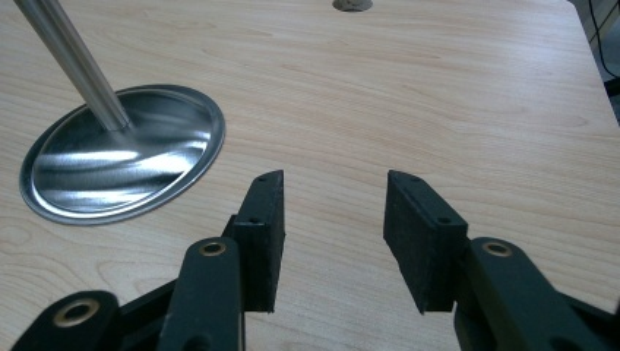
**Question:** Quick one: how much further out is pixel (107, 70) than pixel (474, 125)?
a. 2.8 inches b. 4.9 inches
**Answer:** a

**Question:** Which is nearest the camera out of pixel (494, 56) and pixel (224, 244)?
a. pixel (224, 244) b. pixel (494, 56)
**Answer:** a

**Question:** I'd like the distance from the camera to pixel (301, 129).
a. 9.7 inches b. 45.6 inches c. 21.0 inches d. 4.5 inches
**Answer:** a

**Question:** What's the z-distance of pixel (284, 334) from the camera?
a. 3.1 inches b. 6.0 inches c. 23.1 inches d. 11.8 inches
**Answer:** b

